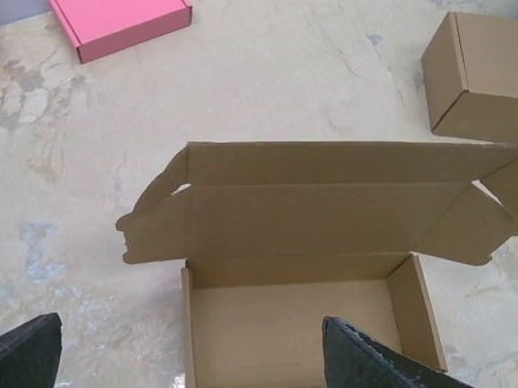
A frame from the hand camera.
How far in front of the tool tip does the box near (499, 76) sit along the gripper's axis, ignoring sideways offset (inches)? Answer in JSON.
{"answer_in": 12.5}
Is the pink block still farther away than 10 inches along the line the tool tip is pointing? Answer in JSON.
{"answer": true}
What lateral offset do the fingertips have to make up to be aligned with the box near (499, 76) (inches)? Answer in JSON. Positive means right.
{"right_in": 10.7}
